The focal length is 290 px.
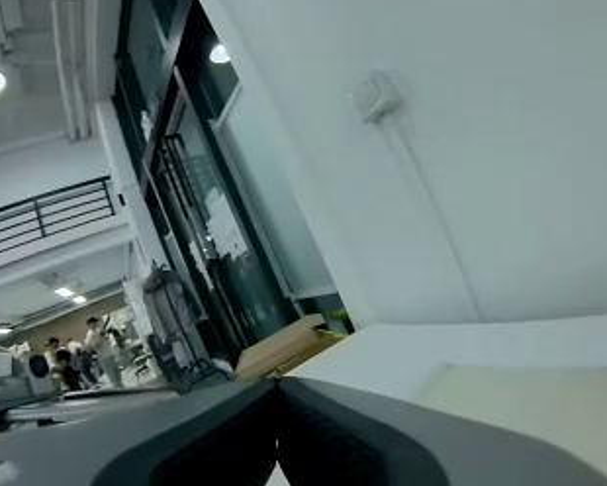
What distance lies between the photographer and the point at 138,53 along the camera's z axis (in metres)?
2.959

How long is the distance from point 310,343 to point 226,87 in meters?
1.684

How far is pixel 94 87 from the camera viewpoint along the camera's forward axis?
353.7cm

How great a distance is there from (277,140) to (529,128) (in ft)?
2.137

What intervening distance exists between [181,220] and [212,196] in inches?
43.14

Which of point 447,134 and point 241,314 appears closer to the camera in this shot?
point 447,134

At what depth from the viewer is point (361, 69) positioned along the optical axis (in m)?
0.590

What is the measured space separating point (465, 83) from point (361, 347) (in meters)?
0.592

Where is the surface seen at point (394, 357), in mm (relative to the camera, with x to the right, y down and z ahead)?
(182, 227, 559)

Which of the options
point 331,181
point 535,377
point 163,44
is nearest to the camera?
point 535,377

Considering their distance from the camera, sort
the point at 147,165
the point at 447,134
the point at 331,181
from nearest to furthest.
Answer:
the point at 447,134 < the point at 331,181 < the point at 147,165

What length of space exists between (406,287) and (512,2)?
60.8cm

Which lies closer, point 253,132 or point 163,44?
point 253,132

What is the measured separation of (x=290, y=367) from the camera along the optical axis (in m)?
0.768

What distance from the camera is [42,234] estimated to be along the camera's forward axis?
3.591m

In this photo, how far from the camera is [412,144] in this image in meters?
0.572

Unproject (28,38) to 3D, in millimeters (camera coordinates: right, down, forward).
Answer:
(-3918, -2967, 2646)

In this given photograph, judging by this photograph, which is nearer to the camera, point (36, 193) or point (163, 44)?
point (163, 44)

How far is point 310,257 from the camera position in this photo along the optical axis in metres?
1.575

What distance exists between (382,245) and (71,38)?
15.638 feet

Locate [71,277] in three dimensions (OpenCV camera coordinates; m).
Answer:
(-3.726, 0.586, 3.932)

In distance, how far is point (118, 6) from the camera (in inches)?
102.88

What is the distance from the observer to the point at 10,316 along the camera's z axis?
10.830 feet
